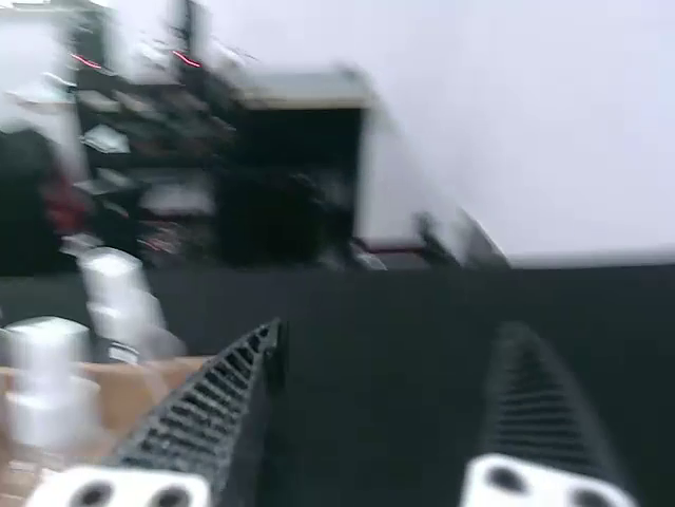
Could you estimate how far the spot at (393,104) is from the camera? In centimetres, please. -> 156.0 centimetres
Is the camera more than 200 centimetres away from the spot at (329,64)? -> no
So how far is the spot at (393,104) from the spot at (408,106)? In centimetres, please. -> 4.9 centimetres
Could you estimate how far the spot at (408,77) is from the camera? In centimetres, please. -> 152.0 centimetres
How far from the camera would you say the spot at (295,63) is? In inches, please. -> 57.0 inches
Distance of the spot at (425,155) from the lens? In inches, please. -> 63.6 inches
